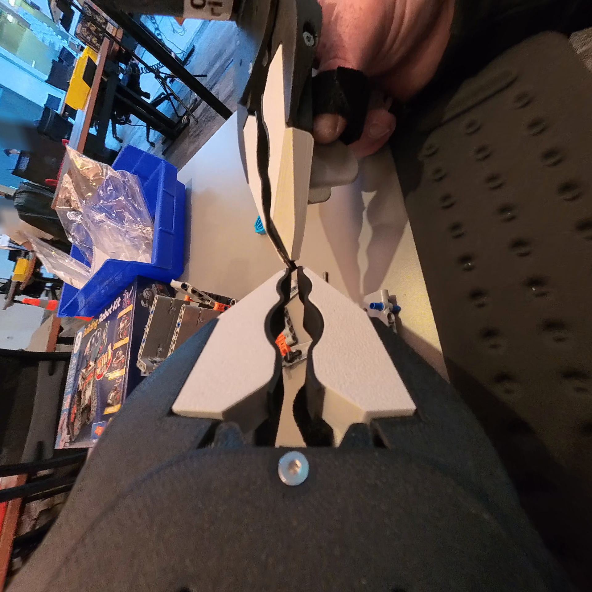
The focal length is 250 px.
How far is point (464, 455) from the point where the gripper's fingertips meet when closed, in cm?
11.5

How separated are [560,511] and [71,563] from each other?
0.539 feet

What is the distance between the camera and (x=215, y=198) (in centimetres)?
38.6

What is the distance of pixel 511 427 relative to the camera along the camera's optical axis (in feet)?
0.38

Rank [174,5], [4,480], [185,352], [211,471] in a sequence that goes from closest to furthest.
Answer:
[211,471], [185,352], [174,5], [4,480]

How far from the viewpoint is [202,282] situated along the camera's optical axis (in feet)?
1.18

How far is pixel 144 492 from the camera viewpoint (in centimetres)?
4.6

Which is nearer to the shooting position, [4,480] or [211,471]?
[211,471]

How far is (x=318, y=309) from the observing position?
0.10m

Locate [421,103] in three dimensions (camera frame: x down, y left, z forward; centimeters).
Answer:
(-13.9, -9.1, 17.9)

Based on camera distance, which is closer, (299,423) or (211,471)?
(211,471)

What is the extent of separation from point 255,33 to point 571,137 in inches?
6.81

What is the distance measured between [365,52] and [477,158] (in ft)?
0.29

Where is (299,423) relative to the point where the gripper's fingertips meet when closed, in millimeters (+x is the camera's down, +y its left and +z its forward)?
(124, -3, 59)

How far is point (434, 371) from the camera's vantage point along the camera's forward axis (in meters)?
0.07

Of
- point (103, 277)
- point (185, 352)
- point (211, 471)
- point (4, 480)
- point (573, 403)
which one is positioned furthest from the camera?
point (4, 480)

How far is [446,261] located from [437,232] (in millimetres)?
20

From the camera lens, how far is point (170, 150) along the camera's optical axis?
2664mm

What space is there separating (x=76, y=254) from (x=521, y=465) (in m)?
0.69

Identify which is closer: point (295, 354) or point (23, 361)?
point (295, 354)

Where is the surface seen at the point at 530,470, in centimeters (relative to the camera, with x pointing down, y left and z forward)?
(7.7, -10.4, 11.0)

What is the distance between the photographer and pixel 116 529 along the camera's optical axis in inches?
1.64

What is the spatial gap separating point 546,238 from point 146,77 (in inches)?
175.64

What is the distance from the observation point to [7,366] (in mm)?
979

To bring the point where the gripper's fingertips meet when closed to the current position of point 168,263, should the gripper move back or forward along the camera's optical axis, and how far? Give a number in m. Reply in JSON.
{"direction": "forward", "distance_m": 0.218}

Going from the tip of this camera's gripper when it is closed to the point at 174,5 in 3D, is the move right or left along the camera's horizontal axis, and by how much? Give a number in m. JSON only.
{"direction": "left", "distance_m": 0.069}

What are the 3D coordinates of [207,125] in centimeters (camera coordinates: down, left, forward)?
(-152.6, 78.9, 222.6)
